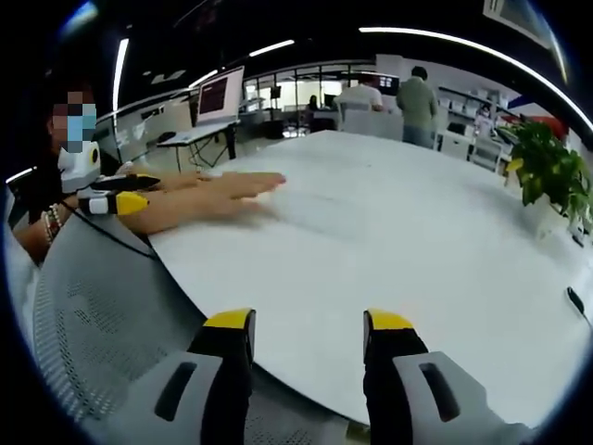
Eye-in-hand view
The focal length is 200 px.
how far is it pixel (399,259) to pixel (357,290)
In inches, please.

3.5 in

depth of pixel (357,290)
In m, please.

0.226 m

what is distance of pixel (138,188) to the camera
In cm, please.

26.2 cm

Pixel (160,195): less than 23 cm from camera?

No

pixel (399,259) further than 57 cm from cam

No

